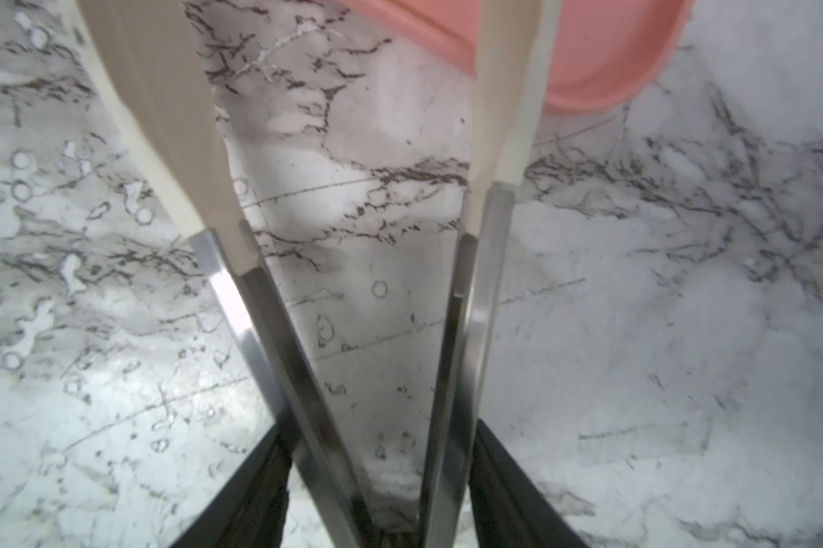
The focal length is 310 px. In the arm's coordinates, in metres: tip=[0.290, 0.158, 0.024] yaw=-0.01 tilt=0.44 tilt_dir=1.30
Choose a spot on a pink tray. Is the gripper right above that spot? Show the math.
Pink tray: at (619, 27)
Going straight down, the gripper lands at: (375, 412)
Error right in the image ≈ 0.084 m
Error up in the image ≈ 0.123 m
Image right, in the arm's axes = (cos(yaw), sin(yaw)) = (cos(-0.01), sin(-0.01)) = (1.000, -0.010)
Image up, in the arm's axes = (-sin(yaw), cos(yaw)) = (0.010, 1.000)
Move = error right × image right + error up × image up = 0.084 × (1.000, -0.010) + 0.123 × (0.010, 1.000) = (0.085, 0.122) m
New position = tip + move = (0.290, 0.158) + (0.085, 0.122) = (0.375, 0.280) m
Distance to move = √(0.085² + 0.122²) = 0.149 m
Lined up (within 0.02 m)? 0.149 ≥ 0.02, so no
